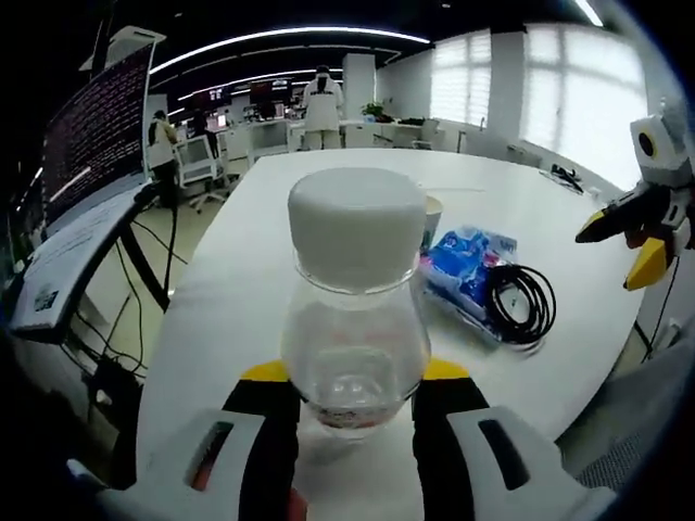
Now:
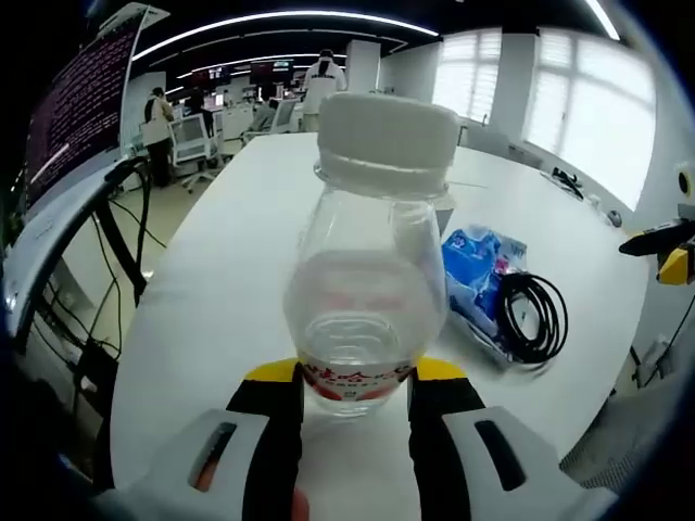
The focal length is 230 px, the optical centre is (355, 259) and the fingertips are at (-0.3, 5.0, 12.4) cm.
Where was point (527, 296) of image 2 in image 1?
[517, 286]
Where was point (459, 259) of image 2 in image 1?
[450, 258]
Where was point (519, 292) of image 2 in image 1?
[509, 282]
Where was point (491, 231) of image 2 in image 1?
[479, 231]
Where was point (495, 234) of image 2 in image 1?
[484, 233]
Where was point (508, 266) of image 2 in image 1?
[498, 260]
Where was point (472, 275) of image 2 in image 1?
[462, 268]
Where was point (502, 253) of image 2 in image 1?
[491, 249]
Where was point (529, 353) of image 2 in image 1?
[520, 335]
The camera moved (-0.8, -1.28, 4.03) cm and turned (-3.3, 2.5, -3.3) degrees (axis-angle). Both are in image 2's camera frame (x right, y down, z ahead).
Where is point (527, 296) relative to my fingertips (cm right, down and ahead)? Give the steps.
In image 1: (517, 286)
Lens distortion: too large to triangulate
Depth by eye ≈ 22.3 cm
Right of the camera ≈ 21.3 cm
Down from the camera ≈ 4.6 cm
Offset = (right, down, depth) − fingertips = (21.3, 4.6, 22.3) − (-0.3, 5.0, 12.4) = (21.6, -0.4, 9.9) cm
Between the fingers? no
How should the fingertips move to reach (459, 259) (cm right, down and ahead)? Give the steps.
In image 1: (450, 258)
Lens distortion: too large to triangulate
Depth by eye ≈ 23.9 cm
Right of the camera ≈ 11.7 cm
Down from the camera ≈ 0.0 cm
Offset = (right, down, depth) − fingertips = (11.7, 0.0, 23.9) − (-0.3, 5.0, 12.4) = (12.0, -5.0, 11.5) cm
Between the fingers? no
